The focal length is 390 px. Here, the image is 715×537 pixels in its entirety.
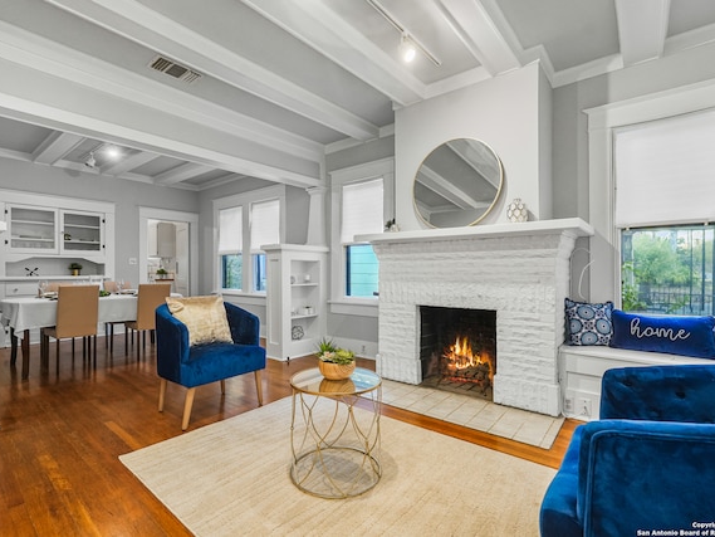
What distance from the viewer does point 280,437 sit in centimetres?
263

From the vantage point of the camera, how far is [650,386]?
1664 millimetres

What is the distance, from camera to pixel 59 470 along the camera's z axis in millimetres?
2135

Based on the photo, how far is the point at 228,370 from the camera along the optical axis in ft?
9.77

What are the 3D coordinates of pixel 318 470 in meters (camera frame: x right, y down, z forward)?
(-0.23, 1.16, 2.21)

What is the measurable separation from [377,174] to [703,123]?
2.88 metres

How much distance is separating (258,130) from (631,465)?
14.3ft

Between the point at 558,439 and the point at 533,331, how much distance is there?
2.63ft

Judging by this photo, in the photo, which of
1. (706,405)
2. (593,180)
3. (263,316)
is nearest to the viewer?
(706,405)

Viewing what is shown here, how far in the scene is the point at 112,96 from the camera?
10.3 ft

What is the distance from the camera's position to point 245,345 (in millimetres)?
3268

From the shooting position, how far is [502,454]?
241cm

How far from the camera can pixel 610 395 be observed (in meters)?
1.71

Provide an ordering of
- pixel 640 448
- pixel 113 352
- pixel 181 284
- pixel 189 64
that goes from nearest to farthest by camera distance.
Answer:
pixel 640 448, pixel 189 64, pixel 113 352, pixel 181 284

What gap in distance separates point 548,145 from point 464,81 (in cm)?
93

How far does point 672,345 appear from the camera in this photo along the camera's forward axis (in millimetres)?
2793

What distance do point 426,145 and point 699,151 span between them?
6.72ft

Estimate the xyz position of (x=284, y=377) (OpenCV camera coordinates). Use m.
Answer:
(-0.77, 1.15, 4.05)

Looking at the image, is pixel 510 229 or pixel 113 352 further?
pixel 113 352

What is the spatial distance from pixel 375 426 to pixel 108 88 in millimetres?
3418

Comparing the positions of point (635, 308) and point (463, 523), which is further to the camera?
point (635, 308)

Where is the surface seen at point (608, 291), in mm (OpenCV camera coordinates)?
(2061, 186, 3270)

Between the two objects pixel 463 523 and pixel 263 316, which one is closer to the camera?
pixel 463 523
